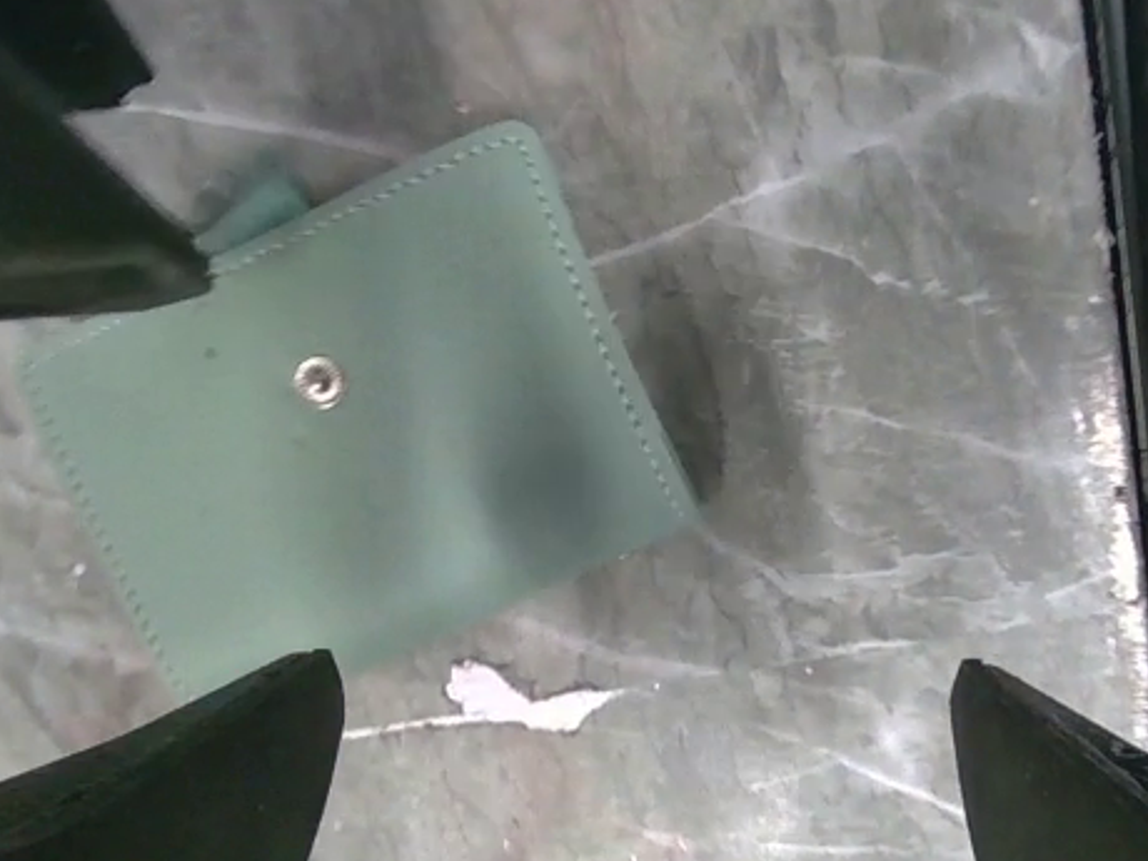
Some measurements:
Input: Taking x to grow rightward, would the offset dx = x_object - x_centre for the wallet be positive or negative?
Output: negative
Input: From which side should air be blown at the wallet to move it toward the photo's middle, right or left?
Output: left
